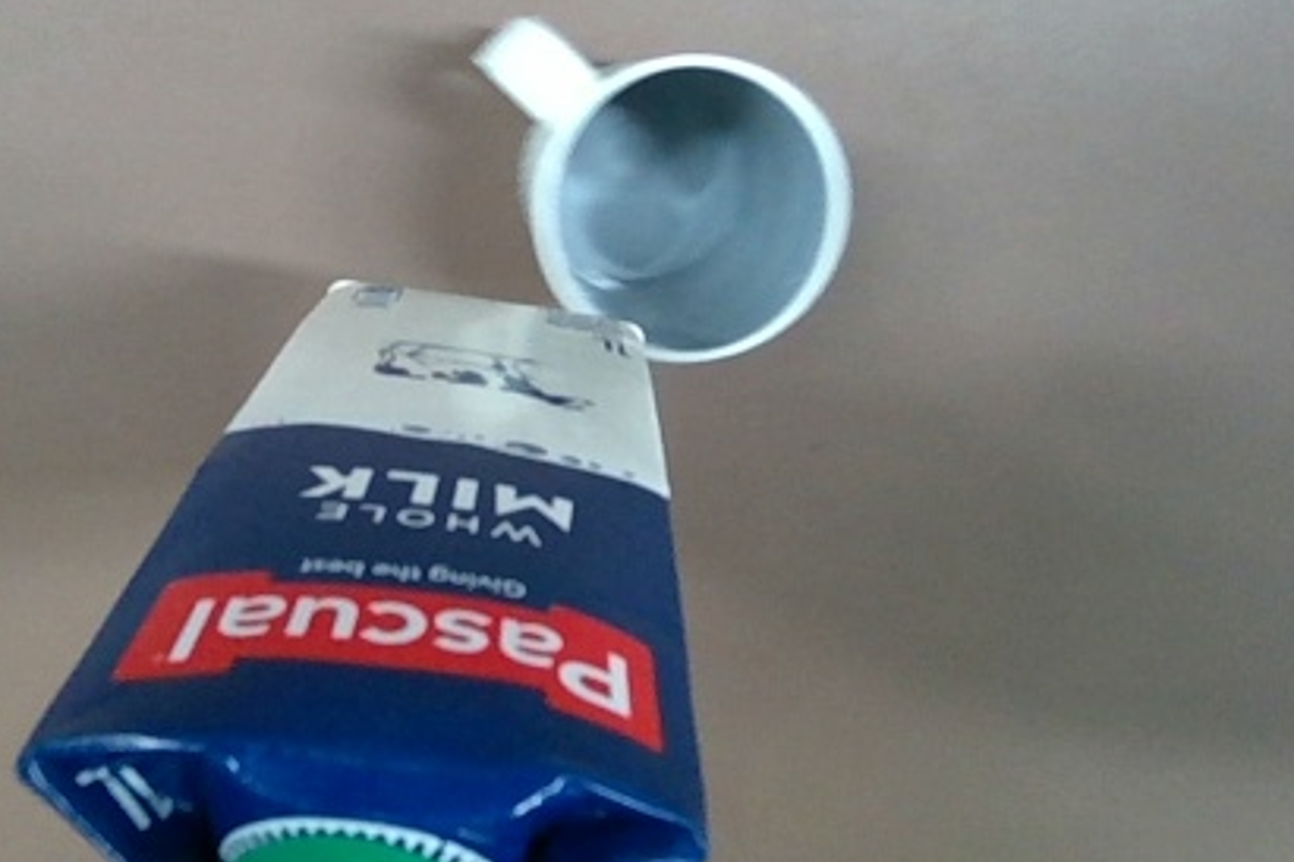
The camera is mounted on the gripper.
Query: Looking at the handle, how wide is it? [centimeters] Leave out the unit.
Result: 2.6
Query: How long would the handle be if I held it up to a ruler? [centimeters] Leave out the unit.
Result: 3.8
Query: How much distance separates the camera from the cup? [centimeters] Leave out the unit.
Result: 41.3
